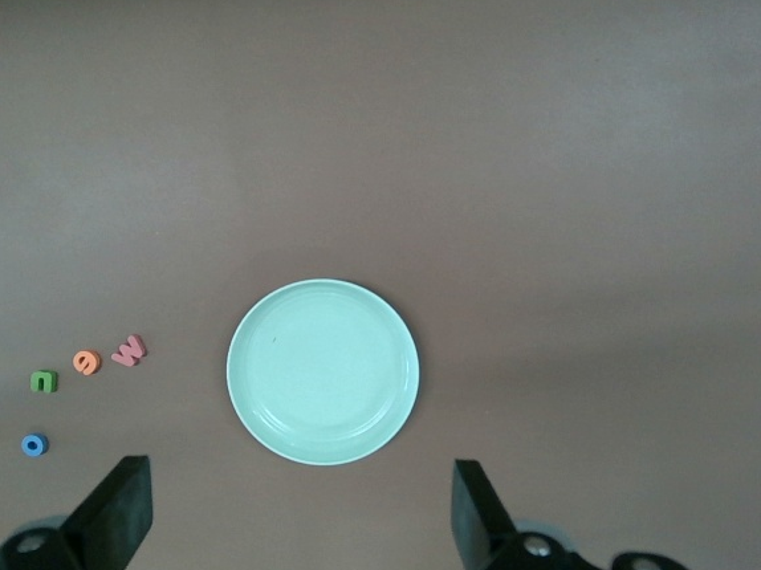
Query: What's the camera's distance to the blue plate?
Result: 547 mm
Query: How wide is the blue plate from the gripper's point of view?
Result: 198 mm
